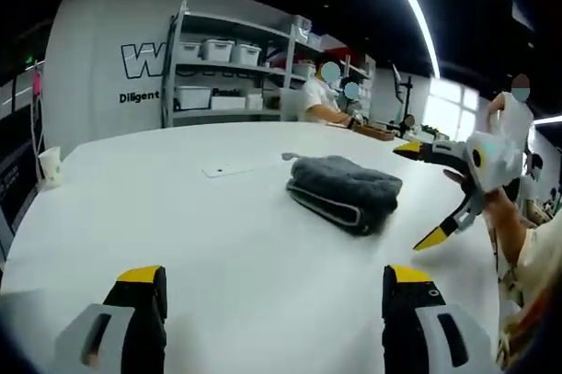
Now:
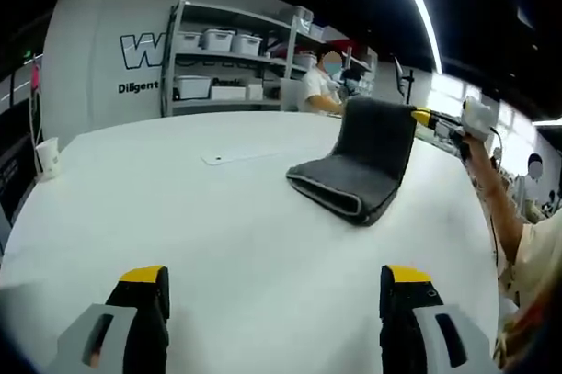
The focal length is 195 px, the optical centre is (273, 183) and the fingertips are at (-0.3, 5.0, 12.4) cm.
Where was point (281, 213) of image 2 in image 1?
[280, 225]
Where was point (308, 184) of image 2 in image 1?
[307, 195]
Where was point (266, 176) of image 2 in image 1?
[266, 188]
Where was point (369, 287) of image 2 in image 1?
[369, 294]
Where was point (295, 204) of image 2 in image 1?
[295, 215]
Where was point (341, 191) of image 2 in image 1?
[340, 202]
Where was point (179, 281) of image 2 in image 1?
[178, 292]
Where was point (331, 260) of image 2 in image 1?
[331, 269]
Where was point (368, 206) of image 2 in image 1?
[367, 216]
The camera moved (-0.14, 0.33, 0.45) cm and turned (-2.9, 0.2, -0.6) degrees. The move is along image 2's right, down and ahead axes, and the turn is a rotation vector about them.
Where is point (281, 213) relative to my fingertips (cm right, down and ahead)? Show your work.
In image 1: (280, 225)
Lens distortion: small
Without the rotation = (280, 225) rotated by (2.9, -0.2, 0.6) degrees = (279, 215)
Shift in x = 279 - 281 = -2 px, too small to triangulate
Estimated depth ≈ 26.3 cm
Right of the camera = (x - centre x) * depth / focal length = (281 - 273) * 26.3 / 195 = 1.1 cm
Down from the camera = (y - centre y) * depth / focal length = (213 - 183) * 26.3 / 195 = 4.0 cm
Offset = (right, down, depth) - fingertips = (1.1, 4.0, 26.3) - (-0.3, 5.0, 12.4) = (1.4, -1.0, 13.9) cm
If I closed now, would that point be between the fingertips? no
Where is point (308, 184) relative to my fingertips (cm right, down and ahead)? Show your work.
In image 1: (307, 195)
Lens distortion: small
Without the rotation = (307, 195) rotated by (2.9, -0.2, 0.6) degrees = (306, 185)
Shift in x = 306 - 308 = -2 px, too small to triangulate
Estimated depth ≈ 32.0 cm
Right of the camera = (x - centre x) * depth / focal length = (308 - 273) * 32.0 / 195 = 5.7 cm
Down from the camera = (y - centre y) * depth / focal length = (184 - 183) * 32.0 / 195 = 0.2 cm
Offset = (right, down, depth) - fingertips = (5.7, 0.2, 32.0) - (-0.3, 5.0, 12.4) = (6.0, -4.8, 19.6) cm
If I closed now, would that point be between the fingertips? no
